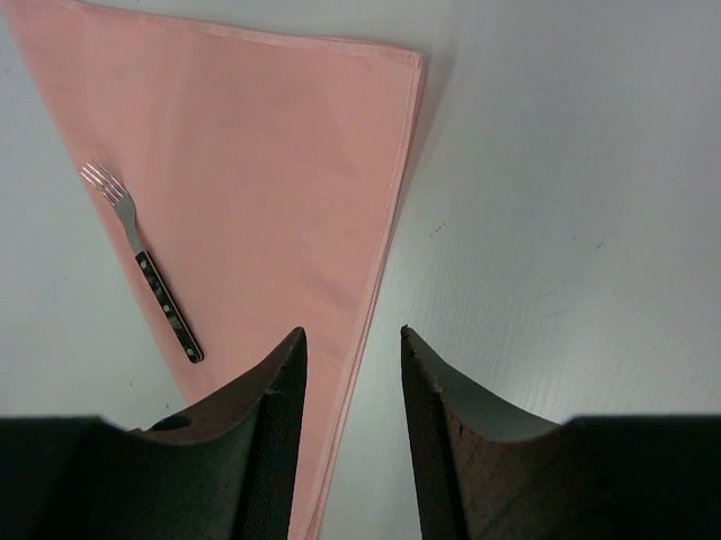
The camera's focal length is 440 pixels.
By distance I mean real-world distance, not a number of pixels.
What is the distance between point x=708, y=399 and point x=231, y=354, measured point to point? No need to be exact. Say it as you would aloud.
thirty-five centimetres
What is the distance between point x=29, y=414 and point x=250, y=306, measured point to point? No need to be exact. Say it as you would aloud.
thirty-four centimetres
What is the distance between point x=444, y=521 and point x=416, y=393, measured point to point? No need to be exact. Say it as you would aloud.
three centimetres
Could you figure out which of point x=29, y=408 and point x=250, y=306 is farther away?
point x=29, y=408
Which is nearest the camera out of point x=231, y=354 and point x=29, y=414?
point x=231, y=354
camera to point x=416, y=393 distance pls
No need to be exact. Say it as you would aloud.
ten centimetres
